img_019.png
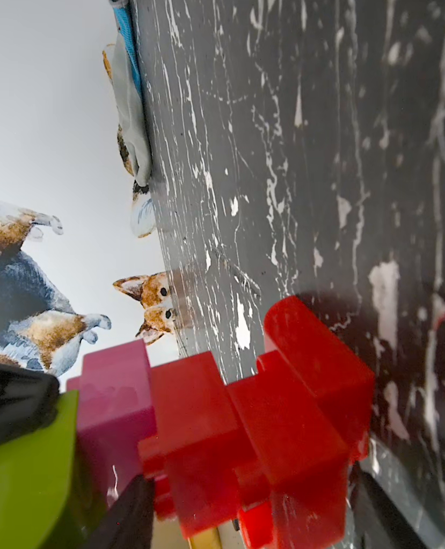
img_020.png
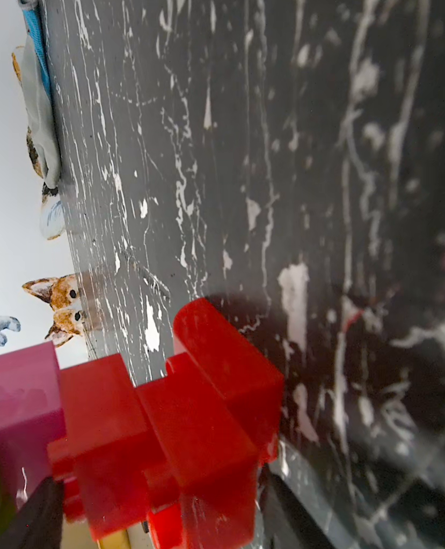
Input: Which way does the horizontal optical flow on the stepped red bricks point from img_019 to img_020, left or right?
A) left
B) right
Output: A
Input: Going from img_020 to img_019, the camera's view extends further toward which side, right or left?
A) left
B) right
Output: A
